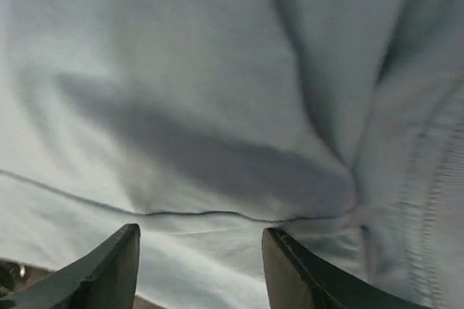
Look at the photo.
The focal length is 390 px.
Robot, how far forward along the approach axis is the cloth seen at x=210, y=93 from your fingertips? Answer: 0.7 in
